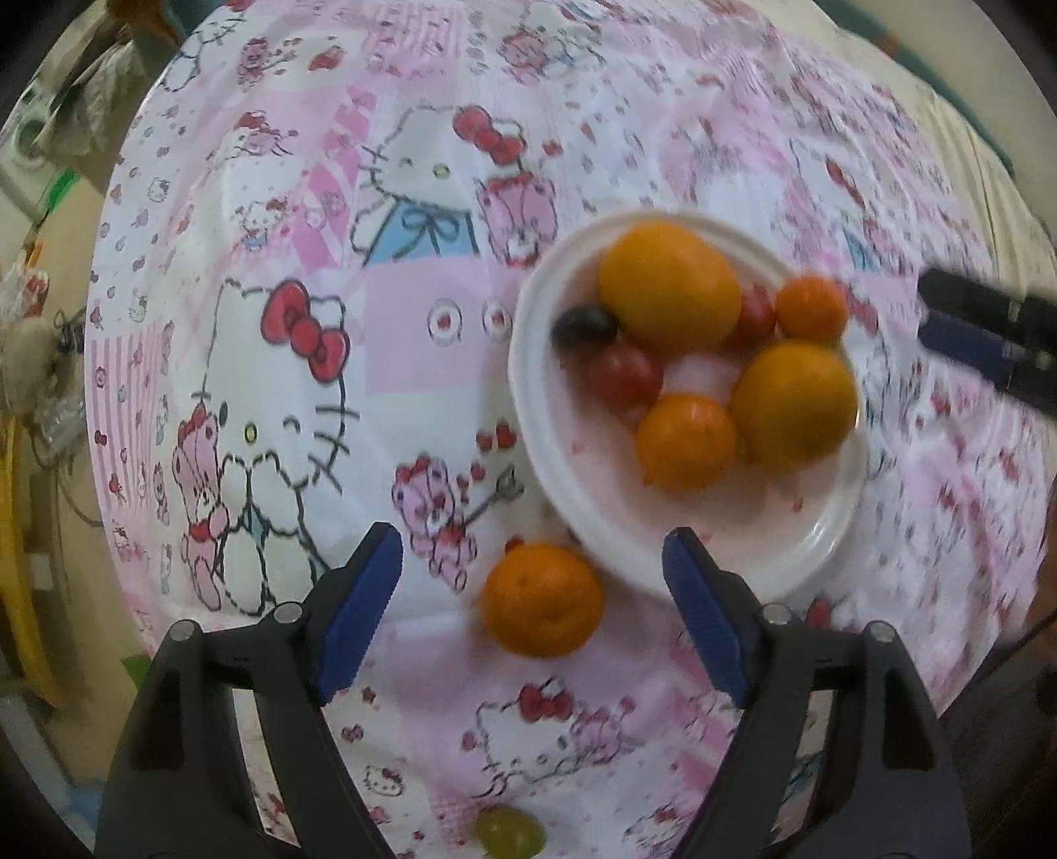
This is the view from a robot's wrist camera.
Question: Would the NumPy slice img[:, img.shape[1] // 2:] include the part of the pink cartoon-print cloth near <339, 189>?
Answer: no

Question: Turning the camera which way, right or left, would fail to move the pink cartoon-print cloth near <339, 189> toward the centre of the frame?
Answer: right

